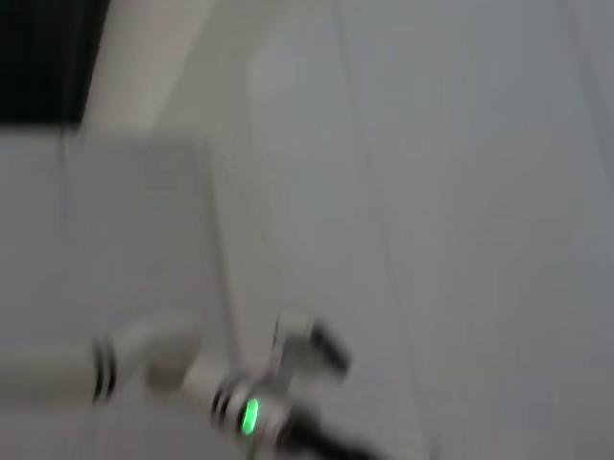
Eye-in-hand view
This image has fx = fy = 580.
Give me the range from the camera to the point at x=516, y=67. Report lengths in centimeters. Answer in JSON. Answer: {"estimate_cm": 60}
The point at x=24, y=264 to the point at x=110, y=153, how far, in centimeters? Answer in JSON. Answer: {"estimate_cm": 33}
which of the point at x=492, y=320 and the point at x=110, y=153 does the camera see from farther away
Answer in JSON. Answer: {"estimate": "point at x=110, y=153"}
Pick the nearer of the point at x=275, y=80 and the point at x=24, y=264. Answer in JSON. Answer: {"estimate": "point at x=275, y=80"}
From the camera's point of view, is the point at x=8, y=205 more than 310 centimeters away? Answer in JSON. Answer: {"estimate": false}
How far does the camera sit from the point at x=171, y=160, in centimeters? Answer in JSON. Answer: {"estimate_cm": 150}
Compute the norm of the vector from the point at x=275, y=80 to the point at x=171, y=160. Report lengths in centimeters. Answer in JSON. Answer: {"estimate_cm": 54}
